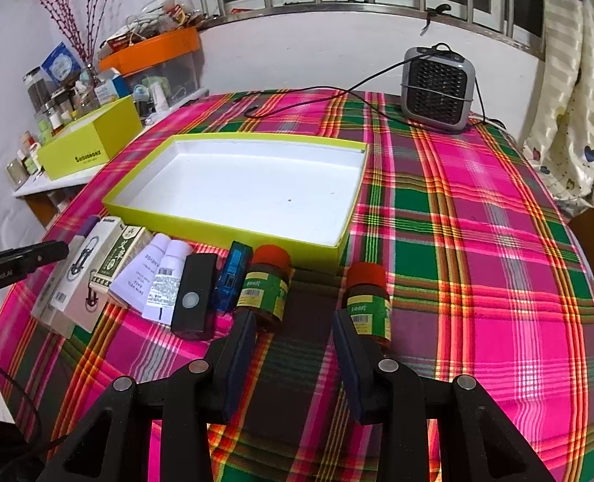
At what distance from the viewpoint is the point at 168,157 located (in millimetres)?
336

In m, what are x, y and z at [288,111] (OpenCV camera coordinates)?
(-0.015, -0.231, 0.429)

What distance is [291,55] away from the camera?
61.5 centimetres

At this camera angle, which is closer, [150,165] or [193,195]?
[193,195]

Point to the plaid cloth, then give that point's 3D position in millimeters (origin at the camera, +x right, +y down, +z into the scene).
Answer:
[490, 275], at (166, 28, 179)

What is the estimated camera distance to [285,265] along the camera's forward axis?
0.183m

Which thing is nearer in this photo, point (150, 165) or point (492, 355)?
point (492, 355)

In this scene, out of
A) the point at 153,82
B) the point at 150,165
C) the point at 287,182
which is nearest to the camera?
the point at 287,182

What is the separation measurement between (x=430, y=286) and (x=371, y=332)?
7.9 centimetres

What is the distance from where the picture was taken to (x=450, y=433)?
0.168ft

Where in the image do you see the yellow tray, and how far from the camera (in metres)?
[222,232], 0.201 metres

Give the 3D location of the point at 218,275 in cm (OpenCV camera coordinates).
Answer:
(-5.8, 2.5, 18.8)

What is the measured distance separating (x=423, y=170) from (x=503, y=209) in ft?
0.354

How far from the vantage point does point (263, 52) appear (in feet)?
2.035

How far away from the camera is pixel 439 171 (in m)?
0.278

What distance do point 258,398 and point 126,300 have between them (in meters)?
0.131

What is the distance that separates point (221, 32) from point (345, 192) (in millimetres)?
713

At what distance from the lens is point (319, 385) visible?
0.145 m

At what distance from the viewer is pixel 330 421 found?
128mm
